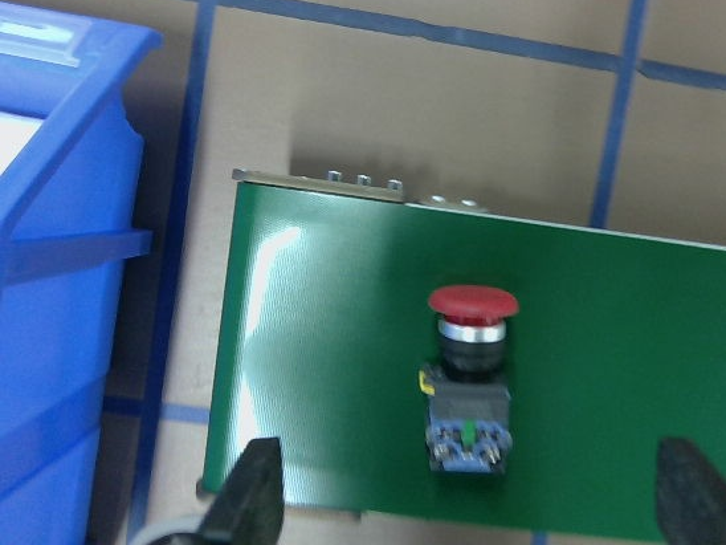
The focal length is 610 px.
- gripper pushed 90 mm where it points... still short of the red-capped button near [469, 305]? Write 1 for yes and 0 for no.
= 1
